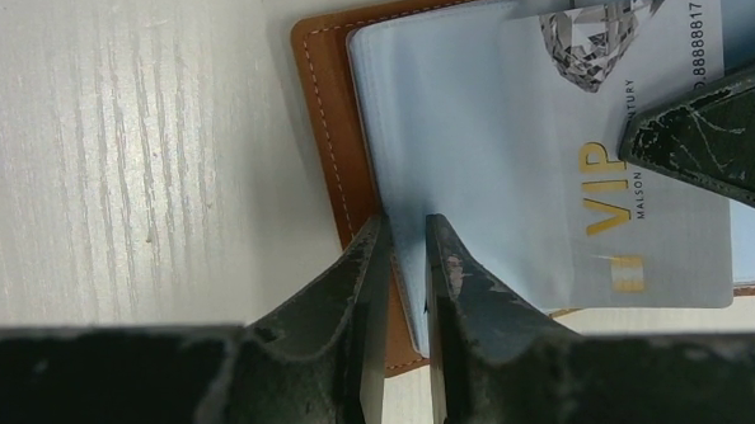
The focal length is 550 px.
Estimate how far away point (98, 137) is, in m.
0.132
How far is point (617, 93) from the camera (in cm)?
13.9
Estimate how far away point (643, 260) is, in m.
0.150
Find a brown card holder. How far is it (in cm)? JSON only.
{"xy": [320, 32], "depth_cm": 14.1}
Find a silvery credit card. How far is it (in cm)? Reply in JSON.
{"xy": [620, 55], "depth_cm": 13.6}
